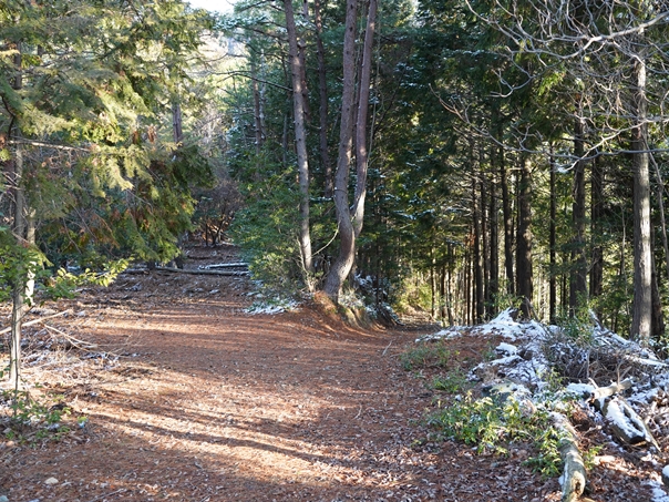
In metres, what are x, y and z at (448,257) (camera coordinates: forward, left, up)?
(26.41, -5.55, -0.32)

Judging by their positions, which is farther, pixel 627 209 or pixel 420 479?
pixel 627 209

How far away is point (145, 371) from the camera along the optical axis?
807cm

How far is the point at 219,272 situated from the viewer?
20.1 metres

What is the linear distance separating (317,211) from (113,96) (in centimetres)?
839

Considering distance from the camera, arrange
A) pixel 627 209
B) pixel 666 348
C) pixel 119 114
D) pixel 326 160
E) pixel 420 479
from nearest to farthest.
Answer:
pixel 420 479 < pixel 119 114 < pixel 666 348 < pixel 627 209 < pixel 326 160

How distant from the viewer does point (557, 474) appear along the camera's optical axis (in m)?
4.35

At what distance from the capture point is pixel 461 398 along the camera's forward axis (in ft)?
21.1

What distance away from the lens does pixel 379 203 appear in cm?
1898

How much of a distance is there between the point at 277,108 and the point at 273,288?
37.5ft

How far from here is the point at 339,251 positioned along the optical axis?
15.4 metres

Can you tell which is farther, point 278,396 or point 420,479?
point 278,396

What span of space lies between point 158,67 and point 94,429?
15.7 ft

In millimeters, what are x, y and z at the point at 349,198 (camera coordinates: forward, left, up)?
(18224, -504, 1761)

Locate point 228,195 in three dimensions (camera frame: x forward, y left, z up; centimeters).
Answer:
(2800, 551, 288)

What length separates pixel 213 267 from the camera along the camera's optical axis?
74.5 ft

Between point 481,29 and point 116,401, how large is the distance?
1297 cm

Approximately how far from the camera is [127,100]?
702 centimetres

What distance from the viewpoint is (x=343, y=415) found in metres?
6.68

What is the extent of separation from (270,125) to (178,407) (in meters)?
21.2

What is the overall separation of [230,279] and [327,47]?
29.4 ft

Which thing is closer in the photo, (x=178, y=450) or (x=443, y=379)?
(x=178, y=450)

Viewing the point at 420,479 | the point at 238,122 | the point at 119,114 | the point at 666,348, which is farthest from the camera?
the point at 238,122
